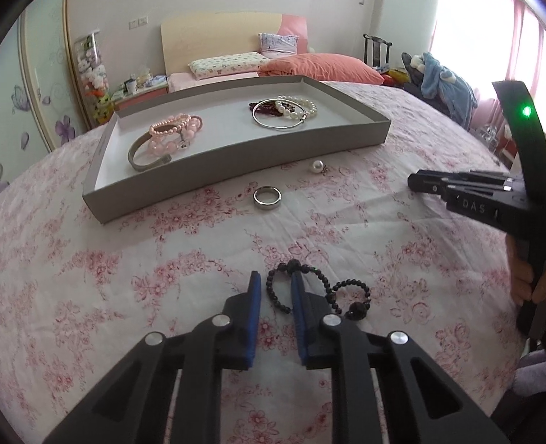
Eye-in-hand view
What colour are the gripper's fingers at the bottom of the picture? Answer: Black
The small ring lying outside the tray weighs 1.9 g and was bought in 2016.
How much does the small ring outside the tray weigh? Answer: The small ring weighs 1.9 g.
Give me the range from the camera to the tray located at 241,159. Measure in centimetres. Answer: Maybe 17.4 centimeters.
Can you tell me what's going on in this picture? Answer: A black gripper reaches toward a strand of dark beads on a pale, wrinkled surface, with a tray of jewellery behind it in a bedroom.
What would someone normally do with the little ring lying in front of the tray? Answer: It is normally worn on a finger as jewellery.
